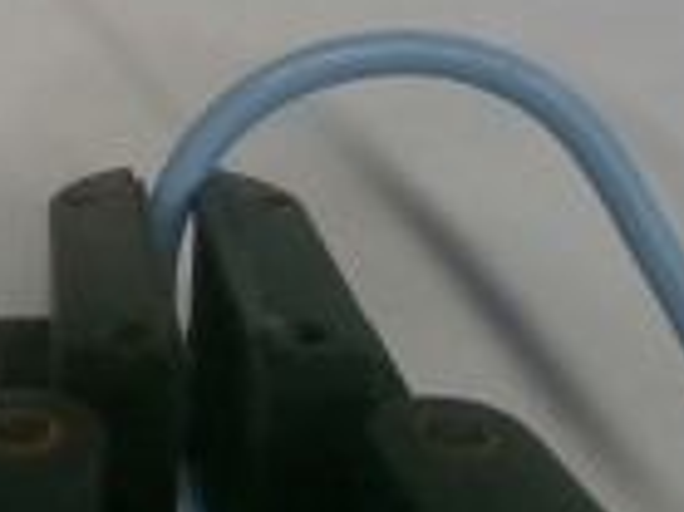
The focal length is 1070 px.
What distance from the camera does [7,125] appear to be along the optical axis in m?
0.13

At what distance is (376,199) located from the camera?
0.448 ft

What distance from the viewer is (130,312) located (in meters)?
0.08

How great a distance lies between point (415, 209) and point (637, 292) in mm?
27

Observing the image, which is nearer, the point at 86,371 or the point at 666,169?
the point at 86,371

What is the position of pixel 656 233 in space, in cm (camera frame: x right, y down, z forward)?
(3.5, -0.3, 13.9)

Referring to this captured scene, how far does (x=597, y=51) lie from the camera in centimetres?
14.3

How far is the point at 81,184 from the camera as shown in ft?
0.33

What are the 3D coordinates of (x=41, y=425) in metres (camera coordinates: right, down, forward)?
(-0.020, 0.011, 0.068)

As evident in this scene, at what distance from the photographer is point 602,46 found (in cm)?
14.4

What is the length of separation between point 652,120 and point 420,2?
0.102 feet

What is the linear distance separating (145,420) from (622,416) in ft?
0.26

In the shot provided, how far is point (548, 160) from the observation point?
141mm

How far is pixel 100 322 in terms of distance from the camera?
0.08 meters

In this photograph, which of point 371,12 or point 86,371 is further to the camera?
point 371,12

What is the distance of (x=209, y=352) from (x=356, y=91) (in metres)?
0.06
